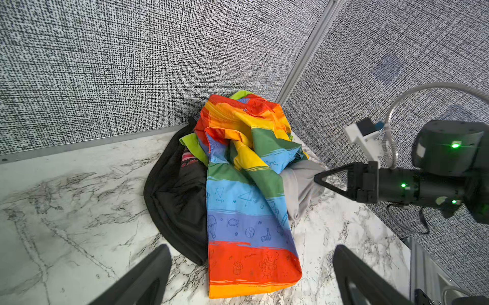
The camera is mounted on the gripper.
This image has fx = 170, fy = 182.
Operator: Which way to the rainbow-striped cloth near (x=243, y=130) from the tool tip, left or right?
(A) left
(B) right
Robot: A
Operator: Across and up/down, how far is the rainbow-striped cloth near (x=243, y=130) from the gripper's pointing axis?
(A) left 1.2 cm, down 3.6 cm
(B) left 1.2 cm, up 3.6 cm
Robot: A
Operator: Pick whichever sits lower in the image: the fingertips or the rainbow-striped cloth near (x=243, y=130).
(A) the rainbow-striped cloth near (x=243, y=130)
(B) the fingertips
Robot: B
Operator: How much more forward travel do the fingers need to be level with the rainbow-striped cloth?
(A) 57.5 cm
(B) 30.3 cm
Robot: B
